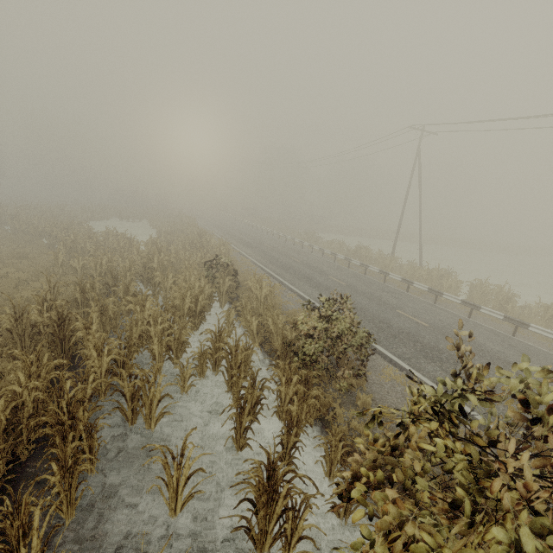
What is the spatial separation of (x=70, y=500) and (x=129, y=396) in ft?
5.82

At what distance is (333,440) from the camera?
17.7 ft

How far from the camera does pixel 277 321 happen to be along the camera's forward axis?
912 centimetres

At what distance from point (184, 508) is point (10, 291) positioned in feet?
37.7

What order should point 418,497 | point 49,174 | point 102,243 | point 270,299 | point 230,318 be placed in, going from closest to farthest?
1. point 418,497
2. point 230,318
3. point 270,299
4. point 102,243
5. point 49,174

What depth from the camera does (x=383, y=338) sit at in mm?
10852

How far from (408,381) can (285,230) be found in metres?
30.6

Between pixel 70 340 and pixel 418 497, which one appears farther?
pixel 70 340

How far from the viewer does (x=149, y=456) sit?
18.5 feet

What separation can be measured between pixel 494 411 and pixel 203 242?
1871 centimetres

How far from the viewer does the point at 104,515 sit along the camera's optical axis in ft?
15.0

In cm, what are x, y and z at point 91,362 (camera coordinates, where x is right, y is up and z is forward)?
(-428, -198, 638)

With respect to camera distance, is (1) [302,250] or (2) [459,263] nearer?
(1) [302,250]

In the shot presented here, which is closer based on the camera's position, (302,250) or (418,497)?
(418,497)

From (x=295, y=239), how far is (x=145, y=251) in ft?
59.8

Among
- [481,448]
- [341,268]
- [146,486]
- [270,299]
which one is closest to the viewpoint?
[481,448]

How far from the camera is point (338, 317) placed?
7.16 metres

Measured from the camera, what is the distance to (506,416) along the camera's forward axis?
12.4 ft

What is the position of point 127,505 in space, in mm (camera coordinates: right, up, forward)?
(-2558, -3938, 4746)

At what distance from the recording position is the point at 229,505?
4980 mm

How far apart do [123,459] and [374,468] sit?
4979 millimetres
